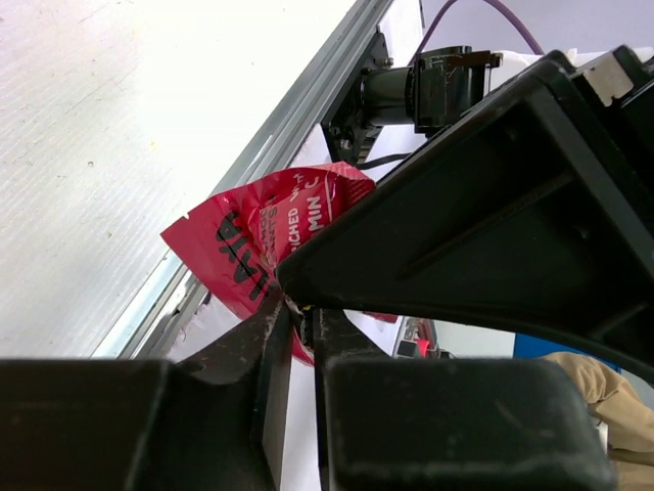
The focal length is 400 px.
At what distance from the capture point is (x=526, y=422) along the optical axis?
31 millimetres

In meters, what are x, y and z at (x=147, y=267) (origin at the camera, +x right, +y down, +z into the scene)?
(-0.101, 0.011, 0.236)

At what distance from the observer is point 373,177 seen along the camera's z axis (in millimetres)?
515

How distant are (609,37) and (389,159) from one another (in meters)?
0.361

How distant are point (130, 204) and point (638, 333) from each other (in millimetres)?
227

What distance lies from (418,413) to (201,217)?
11.8 cm

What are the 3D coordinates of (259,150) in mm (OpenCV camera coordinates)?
(-48, -79, 321)

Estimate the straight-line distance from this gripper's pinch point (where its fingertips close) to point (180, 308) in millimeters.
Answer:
149

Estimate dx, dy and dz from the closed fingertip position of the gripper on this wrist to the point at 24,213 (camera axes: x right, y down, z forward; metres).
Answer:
(-0.125, -0.033, 0.026)

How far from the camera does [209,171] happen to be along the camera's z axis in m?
0.274

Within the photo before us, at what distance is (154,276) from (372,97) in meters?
0.318

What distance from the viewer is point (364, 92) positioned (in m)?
0.450

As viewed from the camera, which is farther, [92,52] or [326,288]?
[92,52]

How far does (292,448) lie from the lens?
0.423m

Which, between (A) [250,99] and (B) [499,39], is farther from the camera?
(B) [499,39]

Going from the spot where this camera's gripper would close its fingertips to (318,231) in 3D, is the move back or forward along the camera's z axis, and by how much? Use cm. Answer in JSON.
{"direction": "back", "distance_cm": 3.0}

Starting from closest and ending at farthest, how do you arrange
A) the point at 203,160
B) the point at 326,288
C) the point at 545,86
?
the point at 545,86, the point at 326,288, the point at 203,160

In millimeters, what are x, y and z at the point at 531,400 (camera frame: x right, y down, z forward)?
(17, 12, 32)

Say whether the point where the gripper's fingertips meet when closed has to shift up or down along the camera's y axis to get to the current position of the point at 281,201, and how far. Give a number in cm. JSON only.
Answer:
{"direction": "up", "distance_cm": 3.2}

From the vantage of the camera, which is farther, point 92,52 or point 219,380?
point 92,52

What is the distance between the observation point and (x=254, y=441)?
7.0cm

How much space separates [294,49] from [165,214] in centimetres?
20.0

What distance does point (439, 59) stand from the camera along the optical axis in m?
0.384

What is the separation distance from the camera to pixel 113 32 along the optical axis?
203 millimetres

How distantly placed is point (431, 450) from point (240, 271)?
117 mm

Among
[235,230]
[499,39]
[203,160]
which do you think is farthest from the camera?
[499,39]

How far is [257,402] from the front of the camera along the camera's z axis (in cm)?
7.2
